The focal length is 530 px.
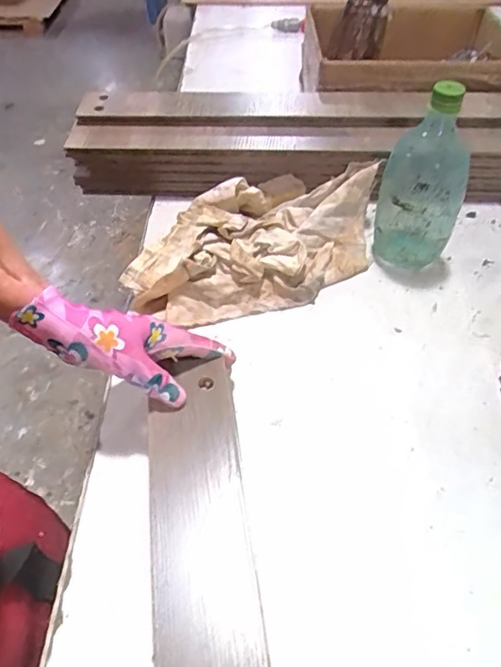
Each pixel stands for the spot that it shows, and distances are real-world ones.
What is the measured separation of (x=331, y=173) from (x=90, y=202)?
6.080 ft

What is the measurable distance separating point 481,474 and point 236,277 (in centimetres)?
32.3

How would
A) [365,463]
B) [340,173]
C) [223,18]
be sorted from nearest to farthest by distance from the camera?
[365,463] < [340,173] < [223,18]

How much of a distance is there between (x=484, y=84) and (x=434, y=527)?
24.40 inches

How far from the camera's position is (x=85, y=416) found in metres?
1.546

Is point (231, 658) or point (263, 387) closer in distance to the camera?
point (231, 658)

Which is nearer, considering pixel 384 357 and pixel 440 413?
pixel 440 413

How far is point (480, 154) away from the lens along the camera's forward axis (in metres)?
0.677

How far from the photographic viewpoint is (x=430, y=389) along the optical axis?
1.709 feet

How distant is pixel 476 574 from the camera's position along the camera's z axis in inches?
15.94

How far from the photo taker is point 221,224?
24.53 inches

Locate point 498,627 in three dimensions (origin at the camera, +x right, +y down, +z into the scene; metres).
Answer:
(0.177, 0.210, 0.380)

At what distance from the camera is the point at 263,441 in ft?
1.608

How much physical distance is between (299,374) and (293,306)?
0.098m

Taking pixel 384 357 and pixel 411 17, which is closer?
pixel 384 357

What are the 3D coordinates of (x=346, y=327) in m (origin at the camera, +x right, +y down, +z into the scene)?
(0.104, -0.006, 0.573)

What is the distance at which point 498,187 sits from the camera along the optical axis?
2.340 feet

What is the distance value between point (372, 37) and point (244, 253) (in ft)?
1.400

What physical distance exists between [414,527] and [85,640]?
0.866ft

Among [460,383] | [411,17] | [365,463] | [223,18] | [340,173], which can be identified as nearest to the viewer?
[365,463]

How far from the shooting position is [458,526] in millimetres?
431

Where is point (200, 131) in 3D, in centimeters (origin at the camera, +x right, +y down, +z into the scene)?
(-6.9, -28.1, 73.8)

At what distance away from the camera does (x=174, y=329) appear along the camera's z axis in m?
0.471
